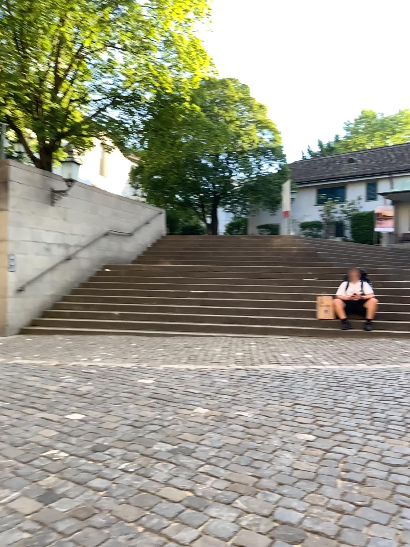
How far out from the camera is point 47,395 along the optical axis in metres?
4.73

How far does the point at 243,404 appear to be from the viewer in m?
4.34

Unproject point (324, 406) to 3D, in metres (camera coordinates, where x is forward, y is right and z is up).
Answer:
(4.22, 1.12, -1.29)

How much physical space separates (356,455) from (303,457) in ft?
1.18

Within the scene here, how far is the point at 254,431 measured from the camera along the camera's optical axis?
355 cm

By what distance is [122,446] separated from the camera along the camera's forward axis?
10.7 ft

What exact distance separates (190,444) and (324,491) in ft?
3.47

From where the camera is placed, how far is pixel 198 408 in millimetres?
4195

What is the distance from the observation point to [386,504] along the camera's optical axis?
2.40m

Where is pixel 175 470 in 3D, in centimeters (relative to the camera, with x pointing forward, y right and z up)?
(285, -18, -127)

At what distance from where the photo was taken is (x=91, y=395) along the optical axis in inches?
184

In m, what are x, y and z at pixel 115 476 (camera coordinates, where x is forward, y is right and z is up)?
(2.79, -0.54, -1.28)

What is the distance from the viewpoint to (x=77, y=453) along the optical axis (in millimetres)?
3162

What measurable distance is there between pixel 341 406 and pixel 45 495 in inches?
107

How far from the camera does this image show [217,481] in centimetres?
269
